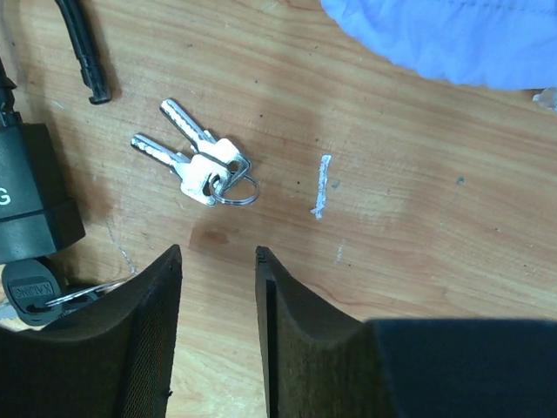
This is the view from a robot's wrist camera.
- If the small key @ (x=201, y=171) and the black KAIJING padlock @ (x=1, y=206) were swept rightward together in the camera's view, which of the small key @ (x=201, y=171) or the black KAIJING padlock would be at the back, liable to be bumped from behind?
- the black KAIJING padlock
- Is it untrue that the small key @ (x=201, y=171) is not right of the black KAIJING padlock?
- yes
